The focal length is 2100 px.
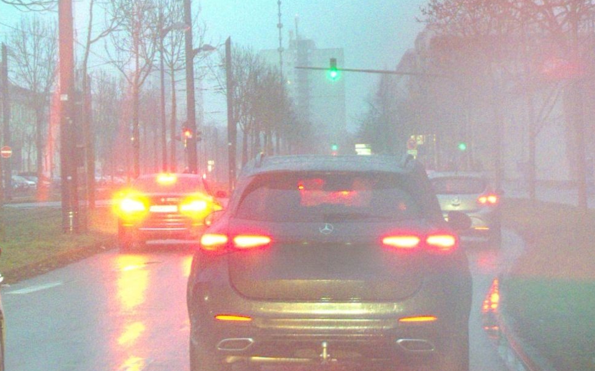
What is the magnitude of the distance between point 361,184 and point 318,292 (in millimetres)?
713

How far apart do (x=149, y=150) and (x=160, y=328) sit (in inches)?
42.9

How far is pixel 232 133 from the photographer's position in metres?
12.9

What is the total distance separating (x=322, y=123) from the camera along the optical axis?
1295 cm

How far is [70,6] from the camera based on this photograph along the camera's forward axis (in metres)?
38.5

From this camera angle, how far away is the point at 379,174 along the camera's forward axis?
12920 millimetres

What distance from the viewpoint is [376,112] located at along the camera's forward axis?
42.3 feet

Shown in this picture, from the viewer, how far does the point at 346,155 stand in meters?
12.9

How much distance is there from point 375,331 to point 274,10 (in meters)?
2.06

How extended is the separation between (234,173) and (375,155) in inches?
34.4

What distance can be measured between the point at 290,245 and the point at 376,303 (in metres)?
0.65

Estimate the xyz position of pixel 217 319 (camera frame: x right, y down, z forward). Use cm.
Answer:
(-49, 82, 1291)

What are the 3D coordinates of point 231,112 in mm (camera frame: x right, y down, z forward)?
(-403, -448, 12927)

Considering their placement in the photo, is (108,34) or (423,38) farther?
(108,34)

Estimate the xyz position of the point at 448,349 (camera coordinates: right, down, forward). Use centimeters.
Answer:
(92, 100, 1284)

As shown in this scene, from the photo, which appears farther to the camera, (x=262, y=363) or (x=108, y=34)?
(x=108, y=34)

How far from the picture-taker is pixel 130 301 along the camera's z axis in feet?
42.3

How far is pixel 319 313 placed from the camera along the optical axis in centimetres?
1292

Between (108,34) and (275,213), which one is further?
(108,34)

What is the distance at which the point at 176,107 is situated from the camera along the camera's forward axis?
12922 mm

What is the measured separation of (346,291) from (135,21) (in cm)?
3921
